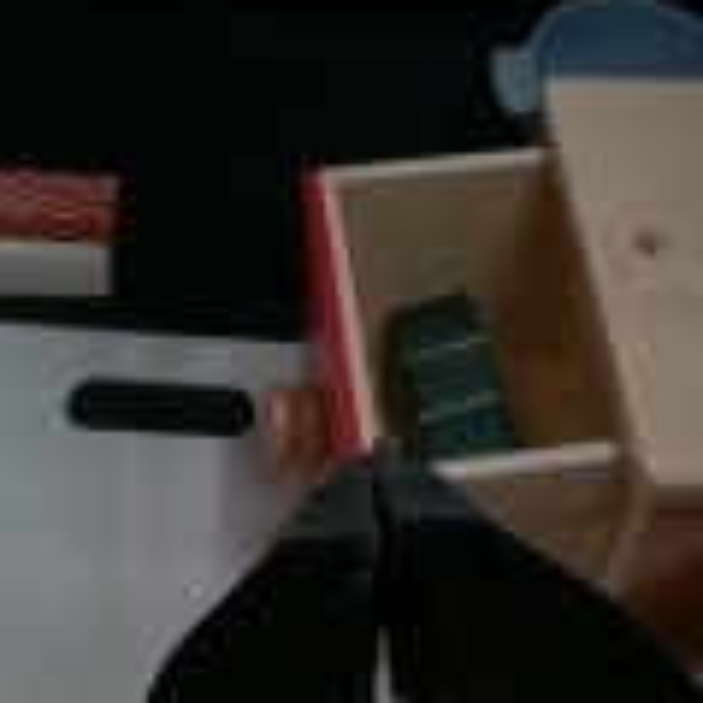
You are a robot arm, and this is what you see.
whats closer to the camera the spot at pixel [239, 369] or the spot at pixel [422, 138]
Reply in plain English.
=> That's the spot at pixel [239, 369].
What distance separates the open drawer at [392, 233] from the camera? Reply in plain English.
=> Close to 14.7 in.
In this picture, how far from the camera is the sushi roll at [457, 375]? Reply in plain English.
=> That's 14.7 in.
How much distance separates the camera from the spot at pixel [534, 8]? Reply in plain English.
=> About 25.0 in.
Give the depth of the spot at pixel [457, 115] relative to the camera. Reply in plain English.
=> About 21.7 in.
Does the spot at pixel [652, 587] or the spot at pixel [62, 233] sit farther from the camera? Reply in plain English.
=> I'd go with the spot at pixel [62, 233].
